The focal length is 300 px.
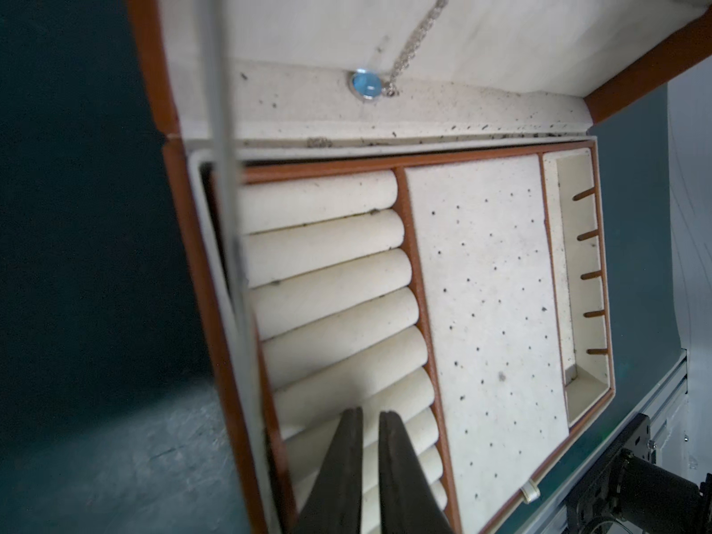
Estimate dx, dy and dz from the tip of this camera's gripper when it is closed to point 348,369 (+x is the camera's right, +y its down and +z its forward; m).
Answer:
(-0.008, -0.017, 0.002)

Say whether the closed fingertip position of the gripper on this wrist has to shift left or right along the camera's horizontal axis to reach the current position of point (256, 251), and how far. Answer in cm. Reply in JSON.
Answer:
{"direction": "left", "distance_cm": 3.3}

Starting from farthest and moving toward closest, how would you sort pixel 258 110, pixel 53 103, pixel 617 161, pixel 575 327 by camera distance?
pixel 617 161 > pixel 575 327 > pixel 53 103 > pixel 258 110

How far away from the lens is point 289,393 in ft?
0.291

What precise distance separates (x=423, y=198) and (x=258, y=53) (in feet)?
0.219

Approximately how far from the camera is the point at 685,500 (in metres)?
0.281

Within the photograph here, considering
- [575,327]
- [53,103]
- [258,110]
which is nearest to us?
[258,110]

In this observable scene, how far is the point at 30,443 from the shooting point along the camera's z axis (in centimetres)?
10.8

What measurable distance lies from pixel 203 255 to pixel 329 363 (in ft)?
0.152

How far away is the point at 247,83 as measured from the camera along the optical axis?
0.269ft

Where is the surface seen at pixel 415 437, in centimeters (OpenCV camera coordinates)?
(2.2, 5.9, 11.0)

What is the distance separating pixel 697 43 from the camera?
125 millimetres

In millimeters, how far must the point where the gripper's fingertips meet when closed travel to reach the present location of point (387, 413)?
11

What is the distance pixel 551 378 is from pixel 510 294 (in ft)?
0.188

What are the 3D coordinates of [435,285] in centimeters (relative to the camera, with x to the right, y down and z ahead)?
(3.1, 0.6, 11.6)

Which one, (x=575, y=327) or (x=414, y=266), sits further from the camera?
(x=575, y=327)

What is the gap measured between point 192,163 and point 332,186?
0.038 metres

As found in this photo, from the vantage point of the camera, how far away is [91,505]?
0.116 metres

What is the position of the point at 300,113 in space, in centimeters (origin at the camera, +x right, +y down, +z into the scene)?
(-1.6, -4.2, 8.8)

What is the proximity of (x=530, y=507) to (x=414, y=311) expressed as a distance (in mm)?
270

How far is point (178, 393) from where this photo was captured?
0.417 feet

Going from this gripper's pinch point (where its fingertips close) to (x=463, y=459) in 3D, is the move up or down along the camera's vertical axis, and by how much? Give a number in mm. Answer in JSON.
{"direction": "down", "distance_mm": 26}

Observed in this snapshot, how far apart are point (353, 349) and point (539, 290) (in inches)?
4.35

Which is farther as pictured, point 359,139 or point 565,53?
point 565,53

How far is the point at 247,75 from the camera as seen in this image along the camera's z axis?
3.22 inches

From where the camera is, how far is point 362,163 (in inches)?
3.82

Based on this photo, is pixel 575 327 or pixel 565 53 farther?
pixel 575 327
